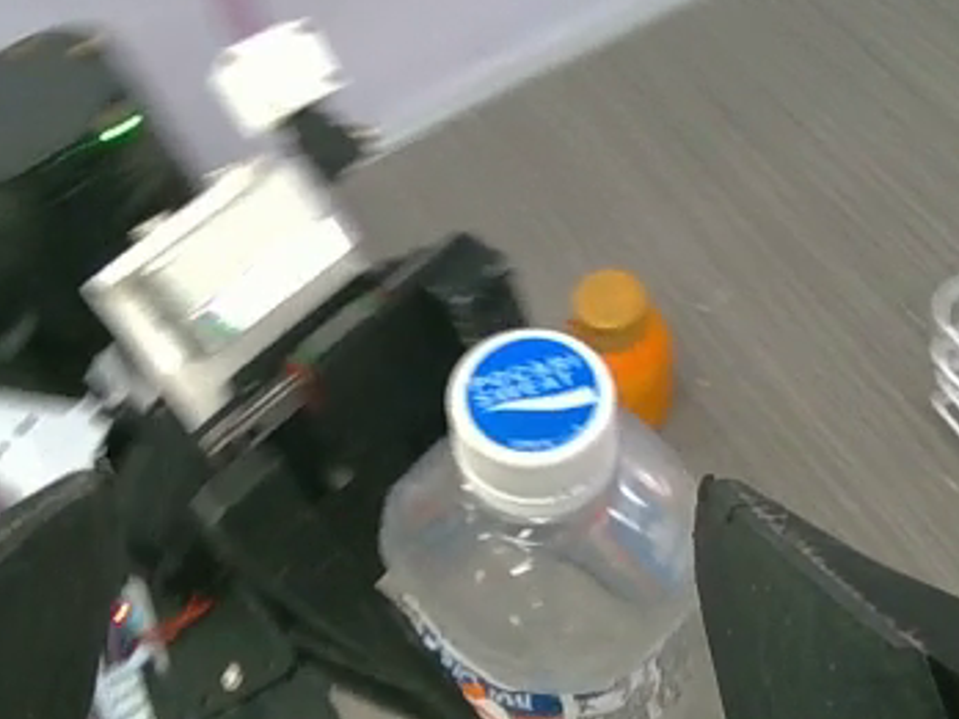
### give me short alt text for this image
Clear drink bottle between dark gripper jaws, with an orange bottle behind it.

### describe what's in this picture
A clear bottle with a white and blue cap sits between two dark gripper fingers, with a small orange bottle behind it and blurry black and white equipment on the left.

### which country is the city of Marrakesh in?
Morocco

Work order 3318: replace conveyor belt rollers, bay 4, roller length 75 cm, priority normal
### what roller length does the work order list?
75 cm

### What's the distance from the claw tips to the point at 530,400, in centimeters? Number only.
4.7

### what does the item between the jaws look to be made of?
It looks like clear plastic.

